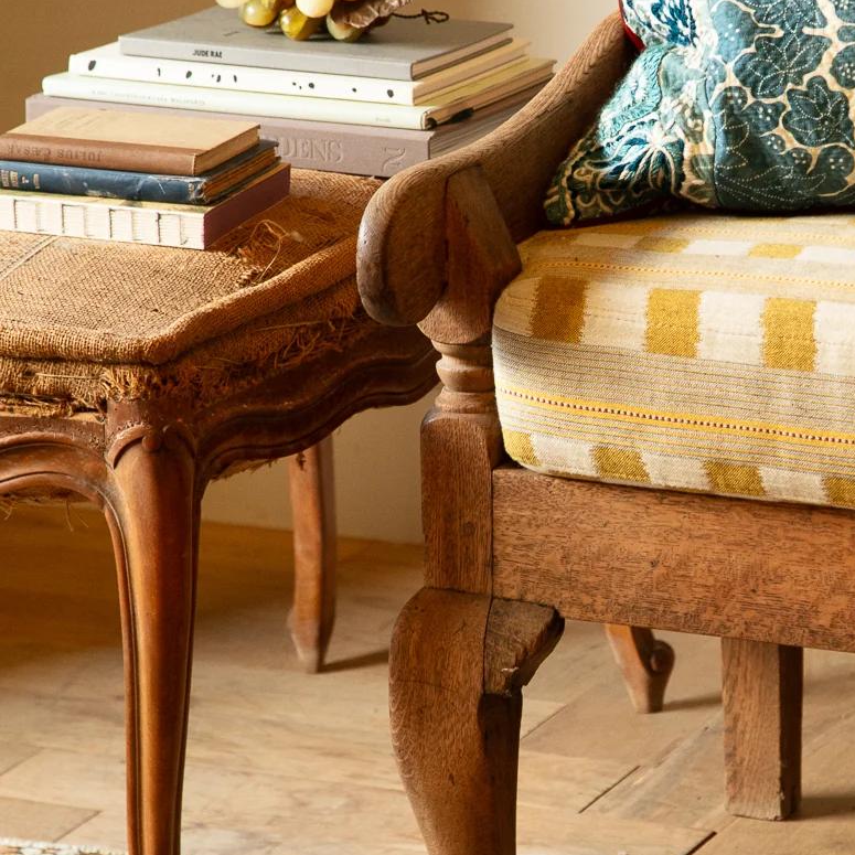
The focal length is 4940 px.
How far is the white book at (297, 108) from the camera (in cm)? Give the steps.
Edges: (44, 105), (531, 92)
Real span ≈ 38.0 cm
Span in the image = √((531 - 44)² + (105 - 92)²) = 487 px
Distance = focal length × real span / span in the image = 4940 × 38.0 / 487 = 385.5 cm
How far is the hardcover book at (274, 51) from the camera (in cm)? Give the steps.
Edges: (118, 36), (479, 54)
Real span ≈ 28.3 cm
Span in the image = √((479 - 118)² + (54 - 36)²) = 361 px
Distance = focal length × real span / span in the image = 4940 × 28.3 / 361 = 387.3 cm
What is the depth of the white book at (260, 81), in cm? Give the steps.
Edges: (45, 78), (506, 72)
Real span ≈ 36.0 cm
Span in the image = √((506 - 45)² + (78 - 72)²) = 461 px
Distance = focal length × real span / span in the image = 4940 × 36.0 / 461 = 385.8 cm
